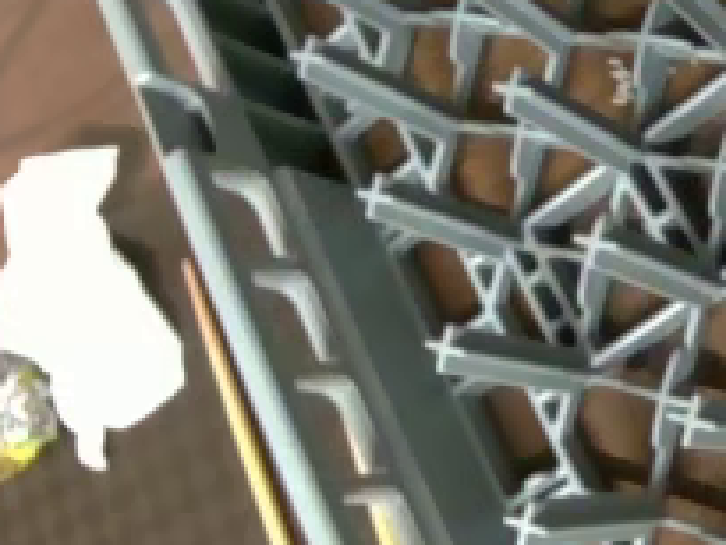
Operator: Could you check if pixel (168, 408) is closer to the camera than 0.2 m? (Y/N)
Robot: N
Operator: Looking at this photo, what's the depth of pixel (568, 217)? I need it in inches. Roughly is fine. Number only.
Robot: 16
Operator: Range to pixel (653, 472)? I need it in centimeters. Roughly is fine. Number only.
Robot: 36
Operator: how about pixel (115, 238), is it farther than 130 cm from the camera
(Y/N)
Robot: N
